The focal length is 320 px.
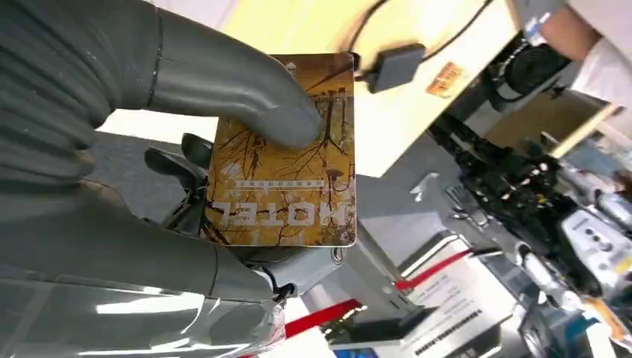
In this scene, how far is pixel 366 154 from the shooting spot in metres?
0.55

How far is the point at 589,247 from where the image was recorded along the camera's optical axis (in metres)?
1.58

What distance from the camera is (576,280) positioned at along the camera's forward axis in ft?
5.31

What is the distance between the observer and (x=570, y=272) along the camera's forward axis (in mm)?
1635

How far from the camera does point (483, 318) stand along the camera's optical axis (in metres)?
6.78

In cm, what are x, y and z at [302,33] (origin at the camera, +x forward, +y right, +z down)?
(29.2, -1.3, -13.4)

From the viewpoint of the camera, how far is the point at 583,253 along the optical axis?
62.47 inches

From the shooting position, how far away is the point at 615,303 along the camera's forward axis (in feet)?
5.21

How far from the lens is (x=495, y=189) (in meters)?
1.89
